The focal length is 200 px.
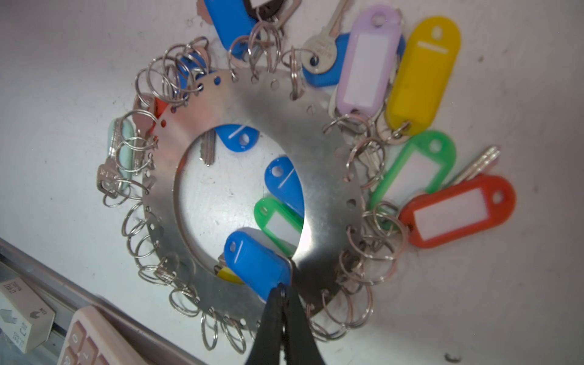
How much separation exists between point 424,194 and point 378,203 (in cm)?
2.1

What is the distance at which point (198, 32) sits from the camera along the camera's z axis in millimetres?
125

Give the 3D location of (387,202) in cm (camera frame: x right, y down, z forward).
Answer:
(5.2, 1.0, 10.0)

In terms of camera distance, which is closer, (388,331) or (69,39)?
(388,331)

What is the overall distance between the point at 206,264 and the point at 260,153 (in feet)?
0.247

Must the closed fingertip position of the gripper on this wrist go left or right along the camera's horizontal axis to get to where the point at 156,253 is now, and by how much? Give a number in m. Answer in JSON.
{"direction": "left", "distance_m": 0.083}

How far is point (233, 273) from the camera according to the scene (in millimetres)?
124

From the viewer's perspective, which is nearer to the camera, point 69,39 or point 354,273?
point 354,273

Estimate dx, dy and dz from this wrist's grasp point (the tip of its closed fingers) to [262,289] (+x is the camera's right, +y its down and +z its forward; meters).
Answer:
(-0.008, 0.003, 0.014)

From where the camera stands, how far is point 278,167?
11.2 centimetres

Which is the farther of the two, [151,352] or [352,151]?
[151,352]

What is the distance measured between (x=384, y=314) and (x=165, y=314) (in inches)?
5.77

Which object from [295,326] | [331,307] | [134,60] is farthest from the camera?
[134,60]

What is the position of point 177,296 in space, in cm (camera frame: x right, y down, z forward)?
(-7.2, 7.6, 14.4)

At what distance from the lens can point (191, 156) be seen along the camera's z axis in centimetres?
13.3

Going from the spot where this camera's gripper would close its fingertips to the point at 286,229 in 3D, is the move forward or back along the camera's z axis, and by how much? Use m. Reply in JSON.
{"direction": "forward", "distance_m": 0.021}

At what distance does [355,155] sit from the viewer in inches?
3.98

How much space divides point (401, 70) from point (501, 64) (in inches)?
1.58

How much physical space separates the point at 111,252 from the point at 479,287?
0.765ft

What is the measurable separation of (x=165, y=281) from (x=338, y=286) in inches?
4.50

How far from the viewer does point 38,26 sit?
16.2cm

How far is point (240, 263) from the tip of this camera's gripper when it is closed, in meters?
0.032

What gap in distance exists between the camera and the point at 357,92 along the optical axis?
0.328ft

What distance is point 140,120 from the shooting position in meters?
0.136

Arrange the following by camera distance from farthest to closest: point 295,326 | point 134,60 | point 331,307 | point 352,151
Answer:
point 134,60, point 331,307, point 352,151, point 295,326

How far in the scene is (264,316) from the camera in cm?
7.4

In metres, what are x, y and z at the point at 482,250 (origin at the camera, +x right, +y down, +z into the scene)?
(0.094, 0.030, 0.095)
